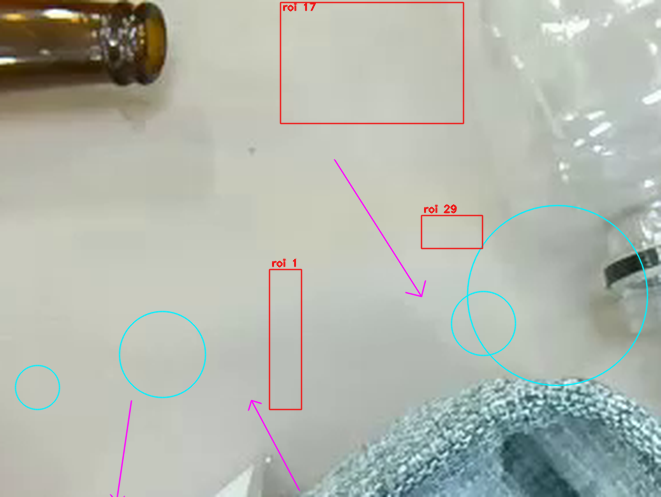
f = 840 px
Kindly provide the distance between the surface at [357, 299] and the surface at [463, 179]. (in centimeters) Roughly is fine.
5
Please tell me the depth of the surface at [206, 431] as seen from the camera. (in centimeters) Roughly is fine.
25
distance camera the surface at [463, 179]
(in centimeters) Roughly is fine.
26
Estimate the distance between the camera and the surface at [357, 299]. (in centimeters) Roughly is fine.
25
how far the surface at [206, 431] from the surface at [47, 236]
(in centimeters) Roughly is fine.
9
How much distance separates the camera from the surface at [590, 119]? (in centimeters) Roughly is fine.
20
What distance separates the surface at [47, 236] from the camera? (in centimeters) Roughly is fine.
27
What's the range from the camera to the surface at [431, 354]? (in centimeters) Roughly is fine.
25
